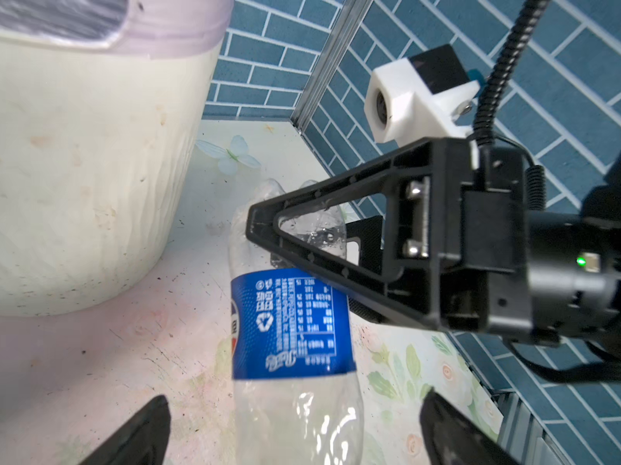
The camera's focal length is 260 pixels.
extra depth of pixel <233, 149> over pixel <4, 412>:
0.308 meters.
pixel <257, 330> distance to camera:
0.104 meters.
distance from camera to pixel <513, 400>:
0.497 meters.
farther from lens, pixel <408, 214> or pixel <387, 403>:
Pixel <387, 403>.
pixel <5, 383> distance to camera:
0.188 meters.
